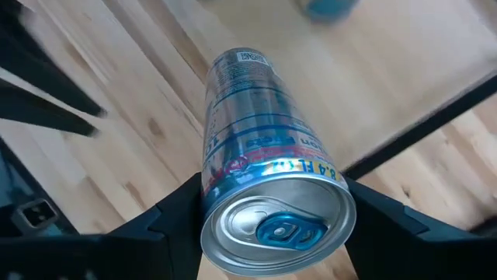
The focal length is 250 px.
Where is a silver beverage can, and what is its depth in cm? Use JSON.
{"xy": [278, 201], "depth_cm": 7.8}
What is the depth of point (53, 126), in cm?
13.5
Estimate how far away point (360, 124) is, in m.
0.21
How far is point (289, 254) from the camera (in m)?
0.09
